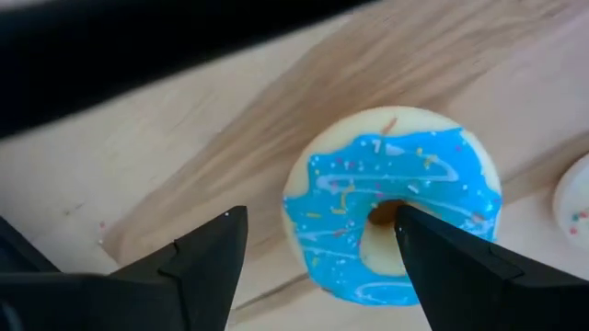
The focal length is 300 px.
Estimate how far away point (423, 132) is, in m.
0.103
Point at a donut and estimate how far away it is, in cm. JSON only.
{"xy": [396, 153], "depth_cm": 10.5}
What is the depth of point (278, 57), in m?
0.121
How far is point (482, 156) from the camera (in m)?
0.105
